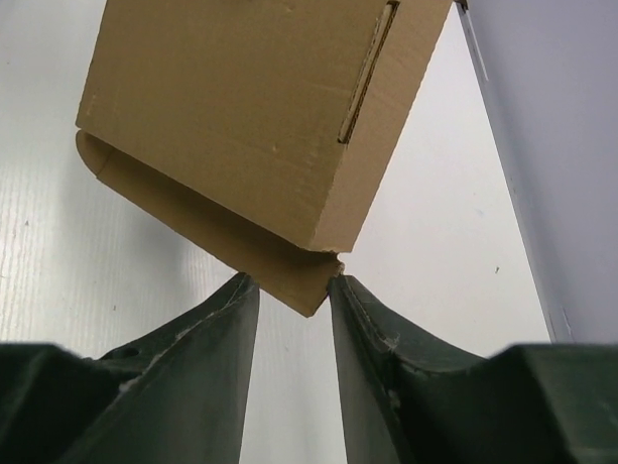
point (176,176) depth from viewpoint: 181 millimeters.
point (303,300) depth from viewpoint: 166 millimeters.
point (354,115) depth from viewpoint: 129 millimeters.
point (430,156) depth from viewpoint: 577 millimeters.
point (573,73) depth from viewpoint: 594 millimeters.
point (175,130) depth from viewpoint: 184 millimeters.
